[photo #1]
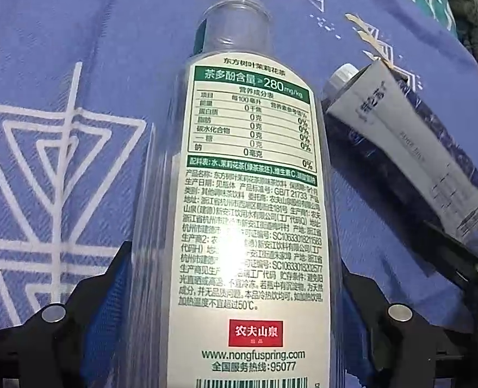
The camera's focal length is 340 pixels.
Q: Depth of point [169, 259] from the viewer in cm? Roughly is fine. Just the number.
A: 8
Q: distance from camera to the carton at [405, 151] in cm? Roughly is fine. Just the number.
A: 17
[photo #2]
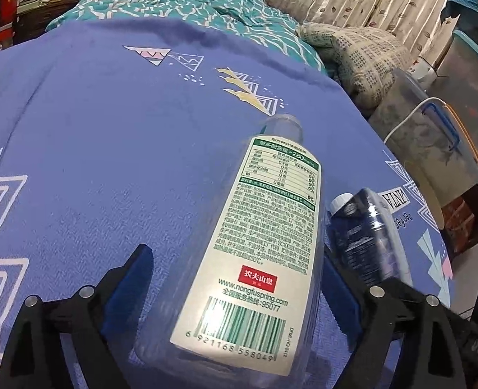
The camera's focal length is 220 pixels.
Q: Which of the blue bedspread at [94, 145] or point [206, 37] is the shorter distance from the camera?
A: blue bedspread at [94, 145]
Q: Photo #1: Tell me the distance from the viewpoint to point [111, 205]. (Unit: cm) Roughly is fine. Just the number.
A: 13
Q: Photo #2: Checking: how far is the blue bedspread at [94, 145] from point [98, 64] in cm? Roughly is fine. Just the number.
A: 17
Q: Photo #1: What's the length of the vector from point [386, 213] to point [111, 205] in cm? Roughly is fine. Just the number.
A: 16
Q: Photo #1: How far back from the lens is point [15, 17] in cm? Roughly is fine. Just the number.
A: 14
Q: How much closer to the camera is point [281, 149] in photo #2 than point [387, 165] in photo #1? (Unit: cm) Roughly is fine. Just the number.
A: 6
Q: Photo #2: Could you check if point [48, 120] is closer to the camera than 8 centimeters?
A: No.
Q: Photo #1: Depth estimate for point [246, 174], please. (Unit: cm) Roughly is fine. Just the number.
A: 9
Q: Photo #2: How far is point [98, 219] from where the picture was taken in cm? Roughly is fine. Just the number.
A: 11
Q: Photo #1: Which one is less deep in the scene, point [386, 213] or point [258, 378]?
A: point [258, 378]
